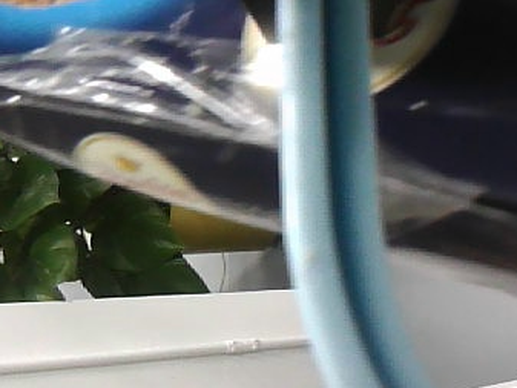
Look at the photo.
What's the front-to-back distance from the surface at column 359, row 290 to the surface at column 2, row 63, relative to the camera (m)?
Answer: 0.082 meters.
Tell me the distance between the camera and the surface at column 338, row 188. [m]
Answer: 0.081 meters.
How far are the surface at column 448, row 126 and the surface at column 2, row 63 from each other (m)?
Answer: 0.099 meters.
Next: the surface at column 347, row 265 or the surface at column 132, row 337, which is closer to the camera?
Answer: The surface at column 347, row 265.
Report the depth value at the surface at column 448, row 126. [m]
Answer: 0.106 meters.
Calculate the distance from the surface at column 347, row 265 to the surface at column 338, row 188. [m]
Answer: 0.009 meters.
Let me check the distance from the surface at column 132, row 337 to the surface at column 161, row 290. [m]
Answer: 0.405 meters.
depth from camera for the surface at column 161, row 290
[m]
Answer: 1.743 meters.
